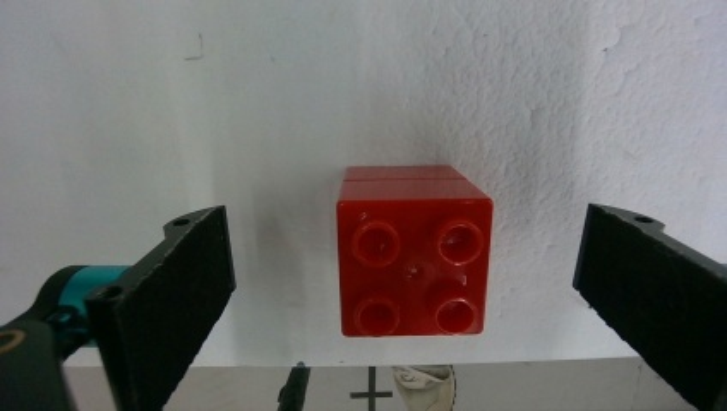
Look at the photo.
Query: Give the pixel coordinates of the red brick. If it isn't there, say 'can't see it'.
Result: x=414, y=252
